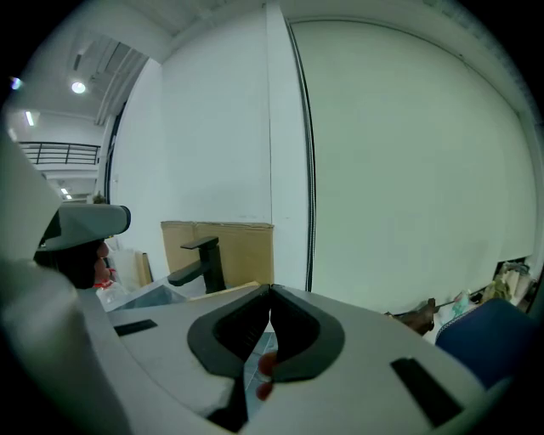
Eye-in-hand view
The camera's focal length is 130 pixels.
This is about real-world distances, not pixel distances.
**Question:** how far between the spot at (176,256) and the spot at (380,187)
**Answer:** 966 mm

**Question:** What is the Euclidean distance between the spot at (361,162) and the spot at (252,241)?
**Answer:** 530 mm

**Question:** How far does the camera sit from the cardboard?
**Answer:** 379 mm

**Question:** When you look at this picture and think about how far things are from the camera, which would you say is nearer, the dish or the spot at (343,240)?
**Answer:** Not in this picture

